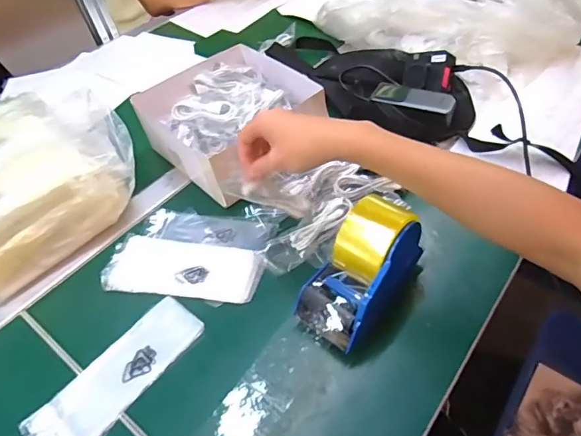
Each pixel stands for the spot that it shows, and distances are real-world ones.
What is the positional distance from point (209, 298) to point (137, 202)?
0.206 m

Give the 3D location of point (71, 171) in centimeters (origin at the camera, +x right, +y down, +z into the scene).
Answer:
(-25.8, -6.0, 61.1)

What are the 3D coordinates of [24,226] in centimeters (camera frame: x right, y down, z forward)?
(-30.0, 0.5, 60.1)

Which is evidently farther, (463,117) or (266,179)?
(463,117)

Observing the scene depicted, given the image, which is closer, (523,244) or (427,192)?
(523,244)

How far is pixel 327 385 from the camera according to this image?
495 millimetres

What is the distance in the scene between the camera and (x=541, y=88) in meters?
0.723

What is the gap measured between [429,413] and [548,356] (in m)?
0.914

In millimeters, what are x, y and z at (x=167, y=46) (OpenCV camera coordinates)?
(-247, -357, 984)

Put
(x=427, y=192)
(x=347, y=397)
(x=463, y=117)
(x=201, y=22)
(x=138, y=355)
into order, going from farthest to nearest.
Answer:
(x=201, y=22), (x=463, y=117), (x=138, y=355), (x=347, y=397), (x=427, y=192)

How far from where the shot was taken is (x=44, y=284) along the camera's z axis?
642mm

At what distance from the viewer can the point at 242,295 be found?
0.570 metres

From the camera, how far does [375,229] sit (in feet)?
1.613

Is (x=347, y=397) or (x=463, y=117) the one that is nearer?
(x=347, y=397)

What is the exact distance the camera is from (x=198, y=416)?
50.1cm

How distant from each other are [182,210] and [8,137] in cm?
22.3

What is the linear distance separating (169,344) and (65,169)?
9.69 inches

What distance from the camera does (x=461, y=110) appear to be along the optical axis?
67.7 cm

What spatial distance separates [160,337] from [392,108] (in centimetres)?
42.2

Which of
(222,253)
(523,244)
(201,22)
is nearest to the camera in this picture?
(523,244)

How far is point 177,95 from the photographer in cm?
75.0

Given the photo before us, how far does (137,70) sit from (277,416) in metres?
0.725

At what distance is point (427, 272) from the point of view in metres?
0.557
